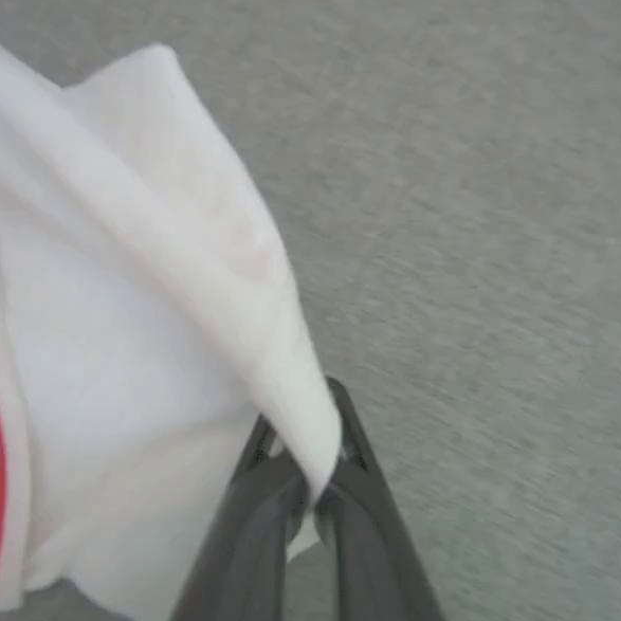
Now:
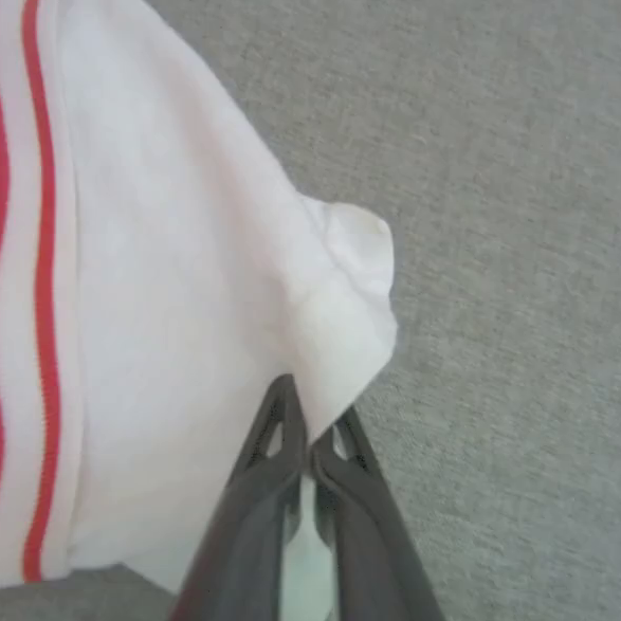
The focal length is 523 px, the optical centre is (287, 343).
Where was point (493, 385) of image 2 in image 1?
out of view
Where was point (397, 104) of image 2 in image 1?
out of view
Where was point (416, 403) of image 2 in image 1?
out of view
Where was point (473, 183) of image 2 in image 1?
out of view
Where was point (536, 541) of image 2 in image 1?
out of view
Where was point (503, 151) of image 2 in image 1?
out of view
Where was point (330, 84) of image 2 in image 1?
out of view
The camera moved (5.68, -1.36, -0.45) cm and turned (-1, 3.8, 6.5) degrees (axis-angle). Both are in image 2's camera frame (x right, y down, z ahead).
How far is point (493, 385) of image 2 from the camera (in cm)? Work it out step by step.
Same point in image 1: out of view, so can't triangulate
Depth by eye: about 12.8 cm
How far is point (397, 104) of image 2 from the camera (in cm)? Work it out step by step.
Same point in image 1: out of view, so can't triangulate
Depth by eye: about 14.1 cm
